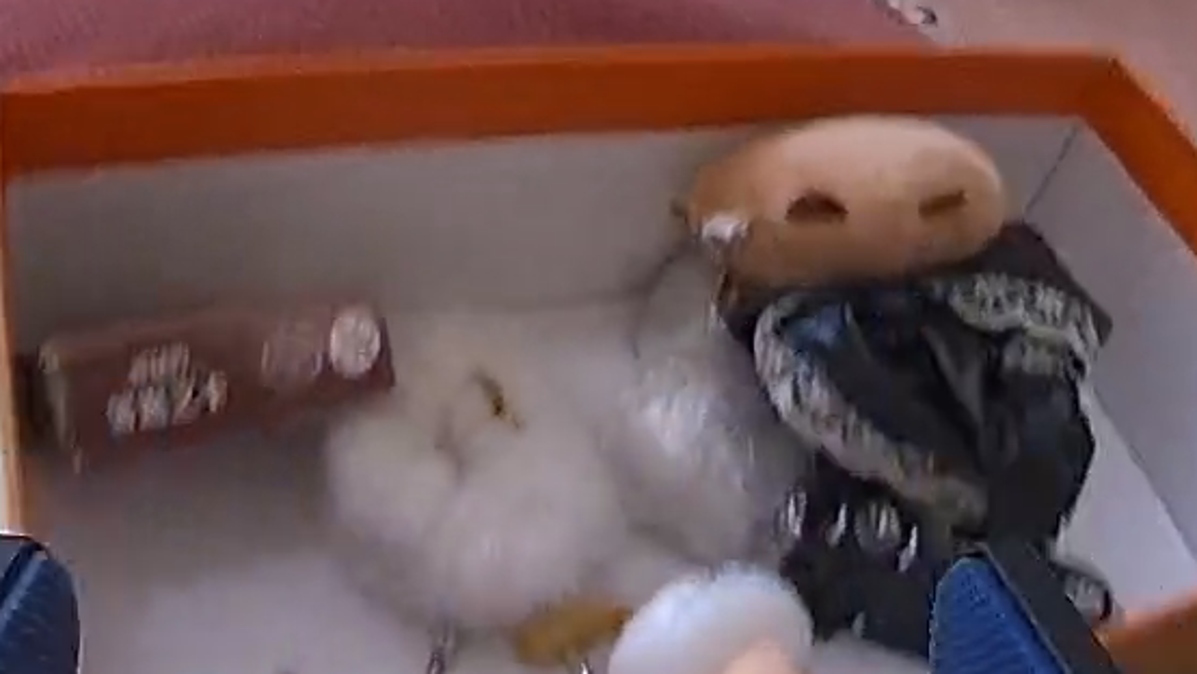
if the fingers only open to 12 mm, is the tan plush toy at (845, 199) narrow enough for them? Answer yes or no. No.
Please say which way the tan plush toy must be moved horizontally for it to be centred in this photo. Left.
